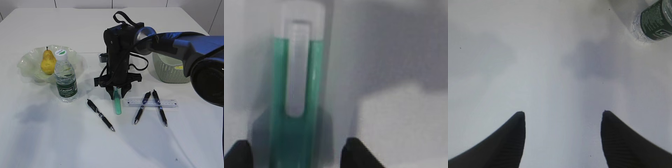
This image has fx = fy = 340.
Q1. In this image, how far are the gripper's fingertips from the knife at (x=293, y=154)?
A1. about 0.7 cm

